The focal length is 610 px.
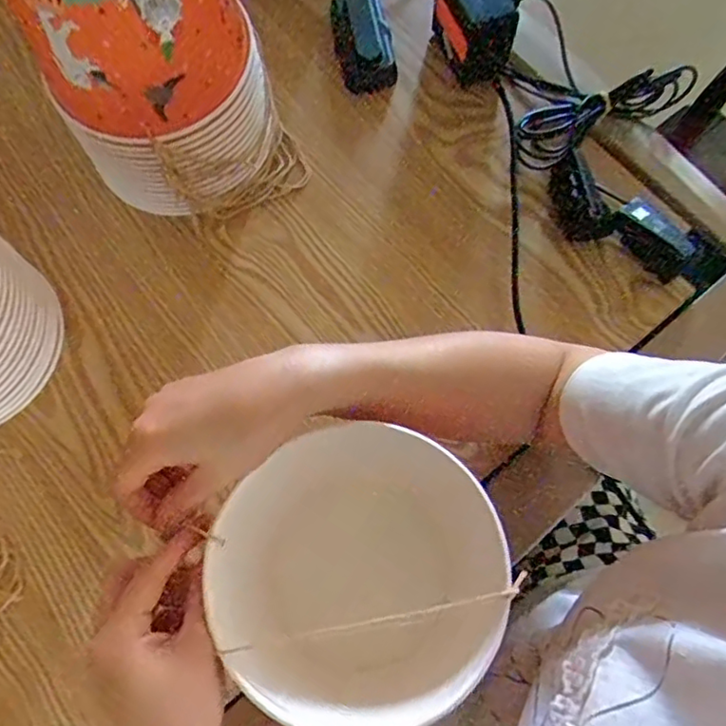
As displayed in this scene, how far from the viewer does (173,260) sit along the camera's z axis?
0.53m

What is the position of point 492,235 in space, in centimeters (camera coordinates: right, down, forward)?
(11.3, -11.1, 53.3)

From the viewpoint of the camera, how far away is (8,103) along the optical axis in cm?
58.4

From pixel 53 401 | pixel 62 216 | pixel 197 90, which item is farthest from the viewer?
pixel 62 216

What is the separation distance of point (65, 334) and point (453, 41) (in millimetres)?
439

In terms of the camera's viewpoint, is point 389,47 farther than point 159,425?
Yes

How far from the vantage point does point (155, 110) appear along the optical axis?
0.43 meters

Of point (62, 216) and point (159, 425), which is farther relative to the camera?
point (62, 216)

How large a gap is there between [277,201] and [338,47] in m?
0.18

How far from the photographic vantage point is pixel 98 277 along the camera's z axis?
530 millimetres

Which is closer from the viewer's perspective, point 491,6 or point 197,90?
point 197,90

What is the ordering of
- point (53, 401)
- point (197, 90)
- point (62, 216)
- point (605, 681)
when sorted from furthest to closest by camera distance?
point (62, 216) > point (53, 401) > point (197, 90) > point (605, 681)

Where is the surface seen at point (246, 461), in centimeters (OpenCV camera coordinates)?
(-6.3, 5.4, 33.3)

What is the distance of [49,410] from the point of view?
492 mm

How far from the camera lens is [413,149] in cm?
57.4

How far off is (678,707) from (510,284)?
33.0 cm

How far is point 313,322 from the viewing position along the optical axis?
0.52m

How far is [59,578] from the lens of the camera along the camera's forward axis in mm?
454

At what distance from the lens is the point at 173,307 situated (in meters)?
0.52

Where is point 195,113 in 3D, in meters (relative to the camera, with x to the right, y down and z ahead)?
(-0.121, -0.180, 0.443)

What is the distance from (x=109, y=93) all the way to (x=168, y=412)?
0.23m

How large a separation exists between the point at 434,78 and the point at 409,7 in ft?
0.28

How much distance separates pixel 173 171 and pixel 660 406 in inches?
14.89
